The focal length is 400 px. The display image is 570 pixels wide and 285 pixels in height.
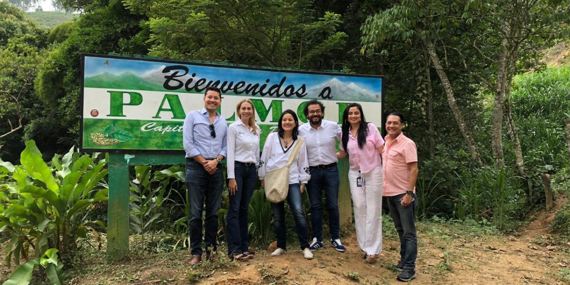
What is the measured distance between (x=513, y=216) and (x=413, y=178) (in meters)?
3.53

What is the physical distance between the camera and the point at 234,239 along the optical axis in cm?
377

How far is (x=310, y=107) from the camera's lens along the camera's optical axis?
412 cm

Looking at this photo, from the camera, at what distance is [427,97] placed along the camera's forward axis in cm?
730

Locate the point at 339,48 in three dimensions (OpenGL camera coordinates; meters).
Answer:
(1.00, 1.70, -7.22)

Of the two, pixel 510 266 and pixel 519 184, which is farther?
pixel 519 184

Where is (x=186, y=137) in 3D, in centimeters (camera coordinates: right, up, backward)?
(-90, 5, -365)

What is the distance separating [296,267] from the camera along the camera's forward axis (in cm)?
373

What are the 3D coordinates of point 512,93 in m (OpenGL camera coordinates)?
(7.23, 1.55, -12.63)

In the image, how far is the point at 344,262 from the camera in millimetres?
3969

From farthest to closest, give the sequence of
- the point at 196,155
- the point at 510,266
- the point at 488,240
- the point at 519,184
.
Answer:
the point at 519,184, the point at 488,240, the point at 510,266, the point at 196,155

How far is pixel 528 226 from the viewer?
5891 mm

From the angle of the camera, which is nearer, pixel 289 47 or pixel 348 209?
pixel 348 209

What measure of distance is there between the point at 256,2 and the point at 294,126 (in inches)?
98.8

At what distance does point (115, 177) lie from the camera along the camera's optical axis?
409 cm

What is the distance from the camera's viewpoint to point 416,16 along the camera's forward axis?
5.95 metres

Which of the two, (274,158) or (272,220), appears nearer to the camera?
(274,158)

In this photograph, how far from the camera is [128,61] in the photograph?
162 inches

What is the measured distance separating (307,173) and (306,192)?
1.12 metres

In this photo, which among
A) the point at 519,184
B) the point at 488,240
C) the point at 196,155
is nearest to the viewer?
the point at 196,155

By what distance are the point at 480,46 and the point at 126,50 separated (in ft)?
29.6

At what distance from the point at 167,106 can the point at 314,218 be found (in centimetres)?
197

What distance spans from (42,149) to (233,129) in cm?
1491
